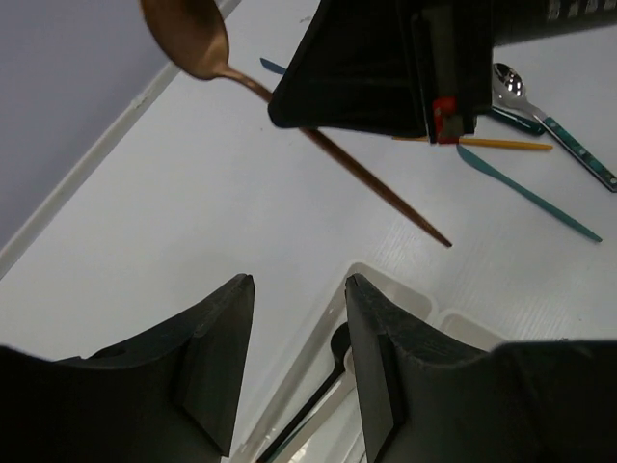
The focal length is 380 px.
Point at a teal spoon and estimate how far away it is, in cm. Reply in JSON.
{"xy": [468, 156], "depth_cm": 46.2}
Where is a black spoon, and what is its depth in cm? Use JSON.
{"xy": [339, 342], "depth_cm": 36.5}
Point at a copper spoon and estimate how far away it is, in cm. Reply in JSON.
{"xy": [187, 28], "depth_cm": 15.5}
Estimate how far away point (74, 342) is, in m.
0.449
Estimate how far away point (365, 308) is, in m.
0.103
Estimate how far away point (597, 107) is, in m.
0.461
